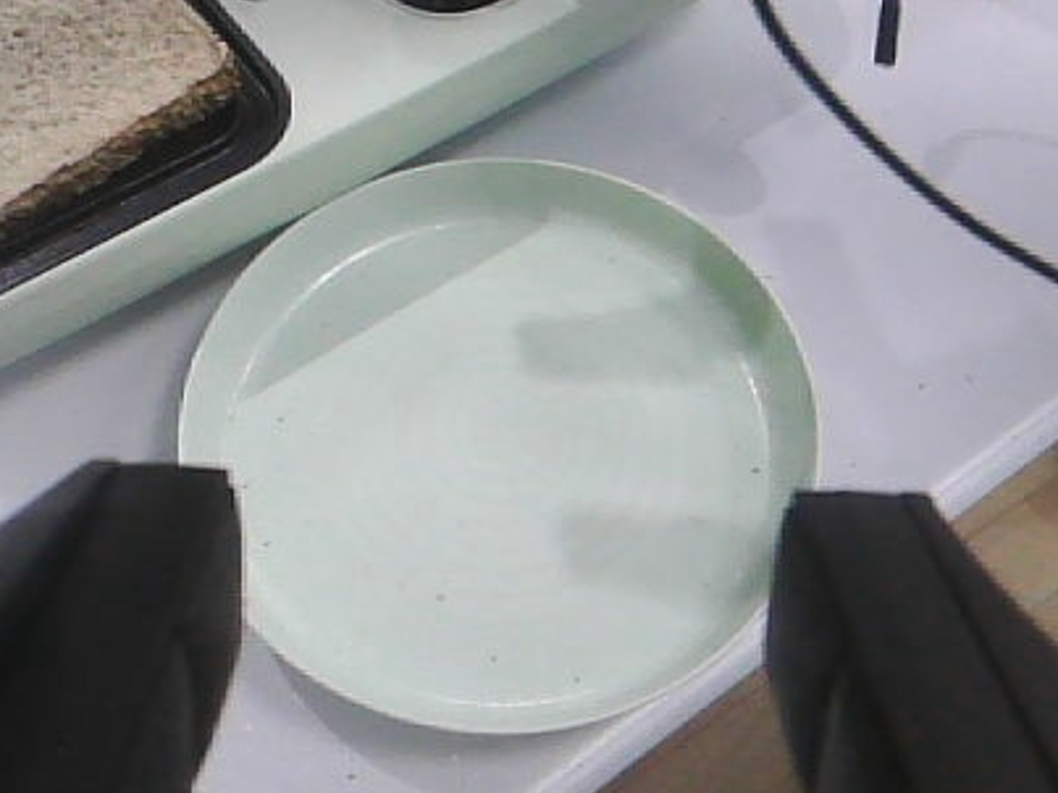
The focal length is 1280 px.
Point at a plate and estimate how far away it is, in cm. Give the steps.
Pixel: (500, 397)
Opposite edges: (397, 175), (617, 712)
Apparent size = √((617 - 397)² + (712 - 175)²) = 580 px
Actual size ≈ 17.9 cm
Depth = focal length · actual size / apparent size = 1280 · 17.9 / 580 = 39.5 cm
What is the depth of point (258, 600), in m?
0.350
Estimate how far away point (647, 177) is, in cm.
45.0
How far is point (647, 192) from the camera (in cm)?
41.6
